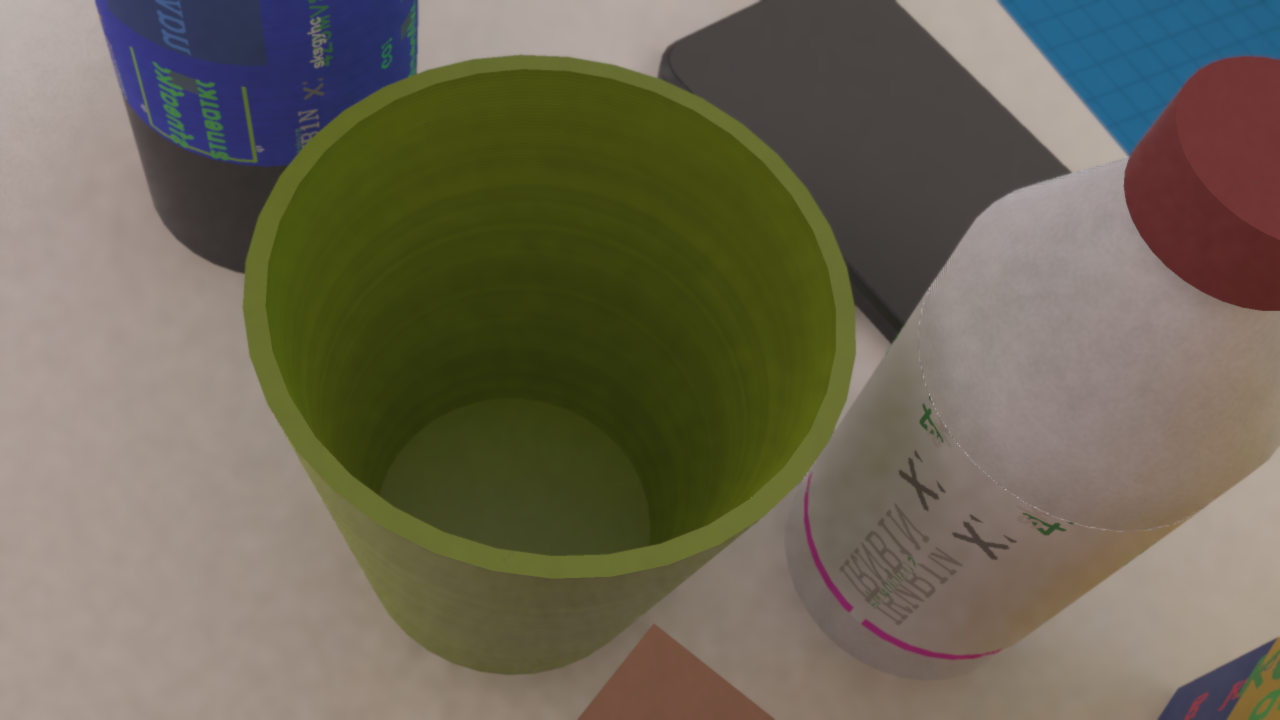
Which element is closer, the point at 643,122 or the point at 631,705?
the point at 631,705

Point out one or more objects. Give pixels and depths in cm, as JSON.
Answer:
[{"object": "bottle", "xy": [1058, 393], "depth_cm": 17.4}]

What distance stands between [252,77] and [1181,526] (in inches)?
8.59

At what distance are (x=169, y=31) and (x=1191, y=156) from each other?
6.41 inches

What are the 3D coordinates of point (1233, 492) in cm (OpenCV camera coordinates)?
(13.7, 3.0, 29.3)

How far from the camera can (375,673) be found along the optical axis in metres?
0.242

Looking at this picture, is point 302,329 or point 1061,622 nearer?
point 302,329

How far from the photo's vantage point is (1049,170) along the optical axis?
322 millimetres

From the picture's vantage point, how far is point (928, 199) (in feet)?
1.020

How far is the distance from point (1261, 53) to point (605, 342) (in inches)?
55.85

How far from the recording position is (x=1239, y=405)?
0.559ft

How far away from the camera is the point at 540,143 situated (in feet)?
0.703

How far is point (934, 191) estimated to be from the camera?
31.3 cm

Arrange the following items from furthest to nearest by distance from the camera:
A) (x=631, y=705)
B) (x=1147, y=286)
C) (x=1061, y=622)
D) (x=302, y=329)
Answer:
(x=1061, y=622)
(x=302, y=329)
(x=1147, y=286)
(x=631, y=705)

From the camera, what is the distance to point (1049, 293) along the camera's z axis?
0.174 m

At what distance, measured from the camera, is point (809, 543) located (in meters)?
0.252

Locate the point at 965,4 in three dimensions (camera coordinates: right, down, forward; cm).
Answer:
(9.2, -10.0, 35.9)

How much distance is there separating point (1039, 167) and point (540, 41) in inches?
5.15
